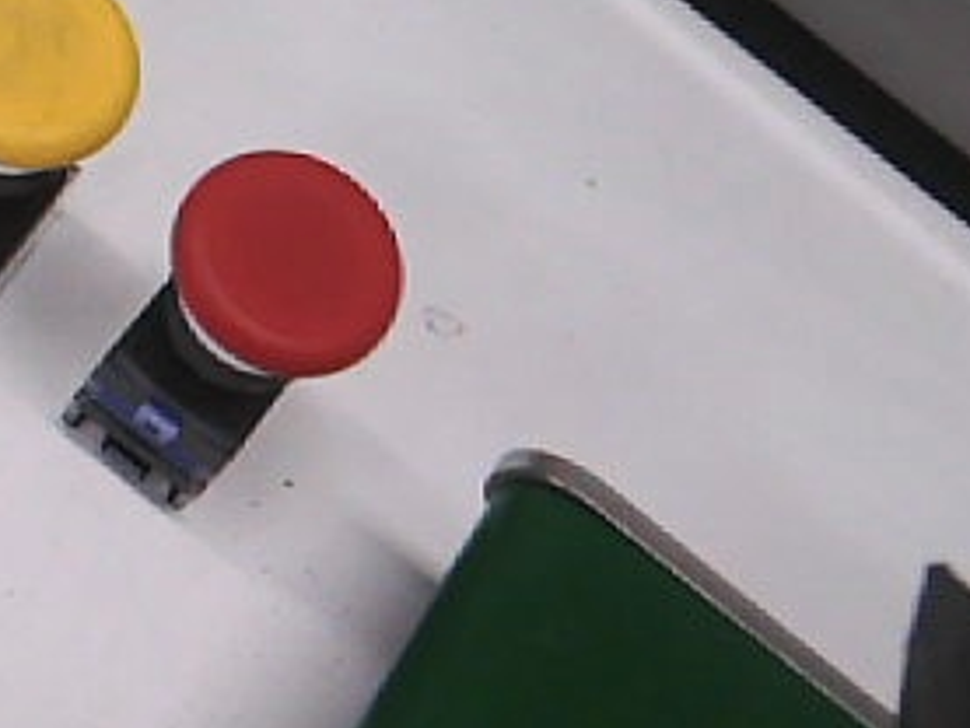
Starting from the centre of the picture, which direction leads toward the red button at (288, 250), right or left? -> Left
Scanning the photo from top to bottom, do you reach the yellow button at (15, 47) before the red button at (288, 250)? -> Yes
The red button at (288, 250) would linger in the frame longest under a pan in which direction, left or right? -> Left
